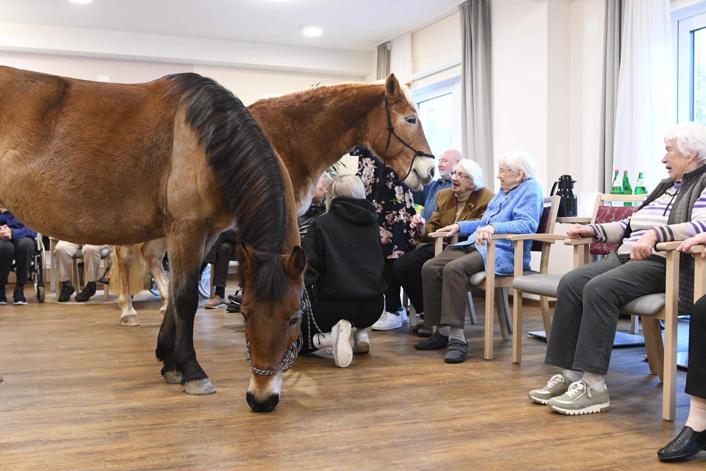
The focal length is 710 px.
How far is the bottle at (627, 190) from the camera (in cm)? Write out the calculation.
Opposite edges: (625, 170), (629, 206)
Actual size parallel to the image plane: about 22.7 cm
Size in pixels = sqrt((629 - 625)^2 + (206 - 170)^2) = 36 px
Distance from the camera = focal length * actual size / size in pixels = 710 * 22.7 / 36 = 447.7 cm
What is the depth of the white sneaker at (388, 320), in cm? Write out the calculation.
Opposite edges: (371, 326), (401, 325)
Actual size parallel to the image plane: about 20.5 cm
Size in pixels = sqrt((401 - 371)^2 + (326 - 325)^2) = 30 px
Distance from the camera = focal length * actual size / size in pixels = 710 * 20.5 / 30 = 485.2 cm
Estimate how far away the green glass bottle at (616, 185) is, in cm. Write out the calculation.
Opposite edges: (616, 169), (616, 205)
Actual size parallel to the image plane: about 22.2 cm
Size in pixels = 205 - 169 = 36 px
Distance from the camera = focal length * actual size / size in pixels = 710 * 22.2 / 36 = 437.8 cm
